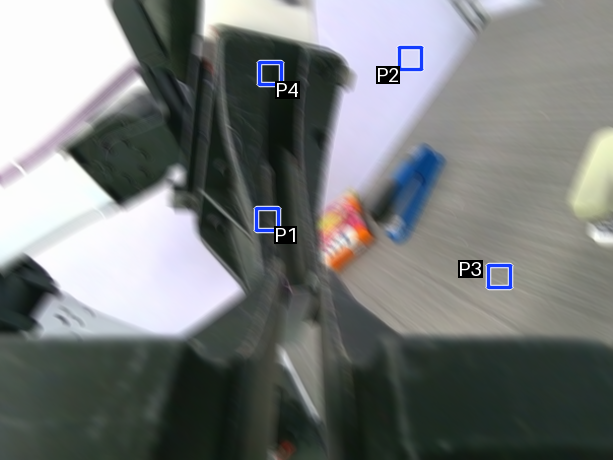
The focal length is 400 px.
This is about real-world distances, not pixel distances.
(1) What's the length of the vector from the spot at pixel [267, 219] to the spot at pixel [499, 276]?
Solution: 33.6 cm
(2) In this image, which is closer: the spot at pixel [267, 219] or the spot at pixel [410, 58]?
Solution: The spot at pixel [267, 219]
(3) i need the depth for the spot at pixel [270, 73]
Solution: 17.6 cm
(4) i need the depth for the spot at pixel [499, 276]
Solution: 41.3 cm
